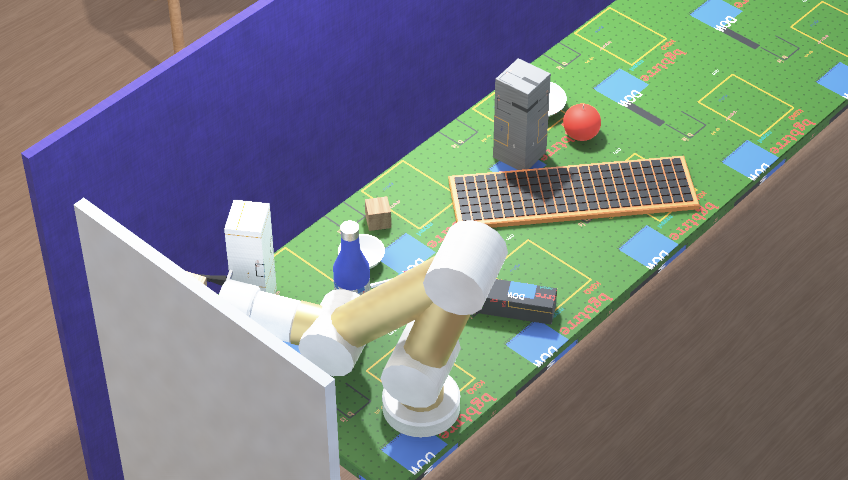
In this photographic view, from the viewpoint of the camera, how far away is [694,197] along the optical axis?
136.22 inches

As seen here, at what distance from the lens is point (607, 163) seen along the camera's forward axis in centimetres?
352.3

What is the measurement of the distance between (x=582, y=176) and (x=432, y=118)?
2.522ft

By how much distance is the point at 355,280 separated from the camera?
3.150 meters

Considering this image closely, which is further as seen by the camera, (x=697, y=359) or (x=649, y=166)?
(x=697, y=359)

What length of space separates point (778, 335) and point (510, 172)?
1.032 m

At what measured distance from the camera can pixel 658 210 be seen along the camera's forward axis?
3446 millimetres

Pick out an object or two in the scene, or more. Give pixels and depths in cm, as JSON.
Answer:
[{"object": "keyboard", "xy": [574, 192], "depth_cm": 347.0}]

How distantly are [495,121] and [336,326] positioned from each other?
1.990 feet

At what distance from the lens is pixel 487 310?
10.741 ft

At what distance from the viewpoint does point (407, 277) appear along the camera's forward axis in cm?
292.8

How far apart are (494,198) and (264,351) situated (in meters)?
0.831

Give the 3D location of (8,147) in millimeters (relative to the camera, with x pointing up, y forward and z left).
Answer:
(224, 4690, 1005)

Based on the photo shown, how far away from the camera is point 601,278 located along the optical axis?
3.341 m

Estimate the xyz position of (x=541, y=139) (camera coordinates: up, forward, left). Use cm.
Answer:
(18.3, 352.0, -21.3)

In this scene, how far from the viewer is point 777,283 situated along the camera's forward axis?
4.366m

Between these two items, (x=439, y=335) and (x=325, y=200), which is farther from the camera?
(x=325, y=200)

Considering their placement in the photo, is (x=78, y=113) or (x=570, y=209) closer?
(x=570, y=209)
